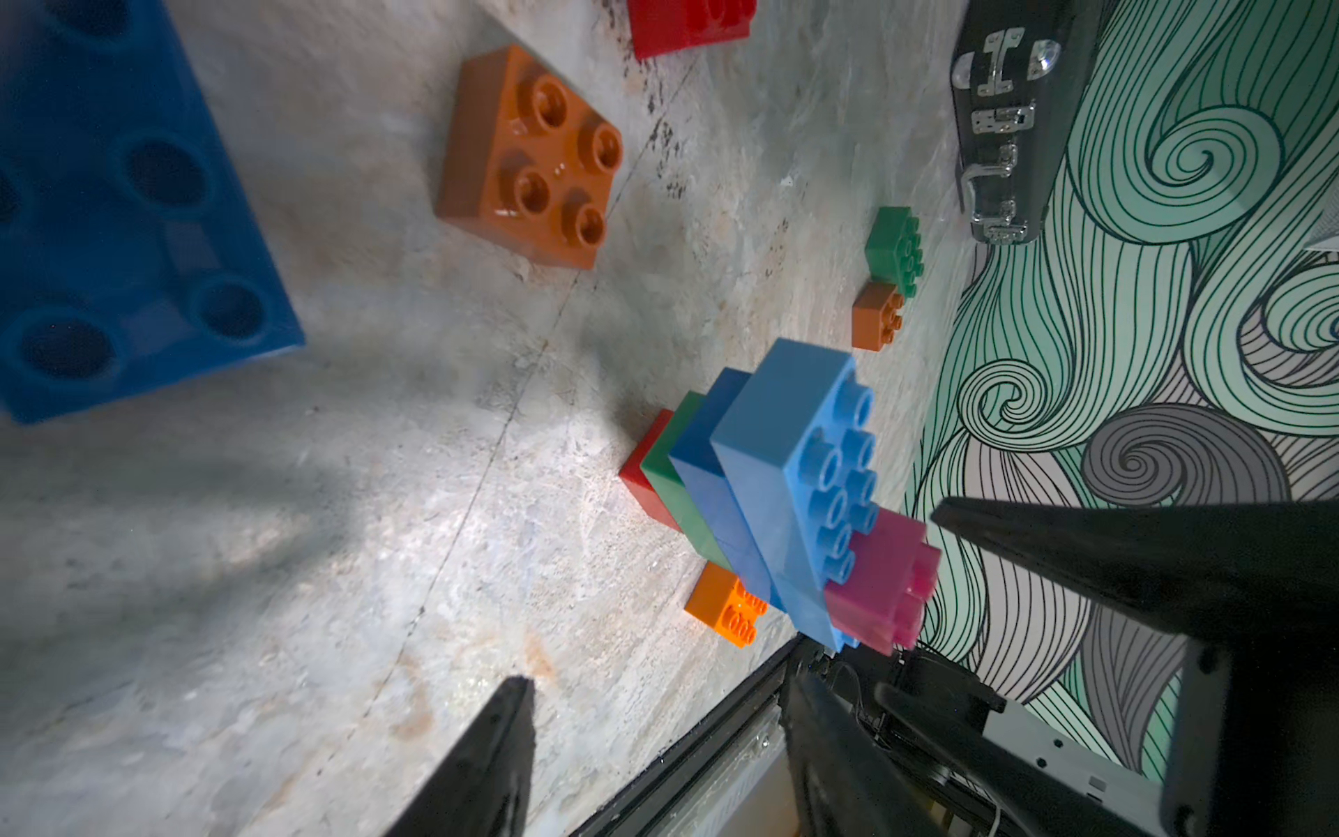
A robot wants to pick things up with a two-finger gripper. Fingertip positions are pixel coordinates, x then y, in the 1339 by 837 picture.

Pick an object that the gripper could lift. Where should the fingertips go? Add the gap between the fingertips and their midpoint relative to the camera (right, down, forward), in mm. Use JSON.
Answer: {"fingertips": [[459, 285], [568, 77]], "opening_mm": 56, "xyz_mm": [-34, -55, 111]}

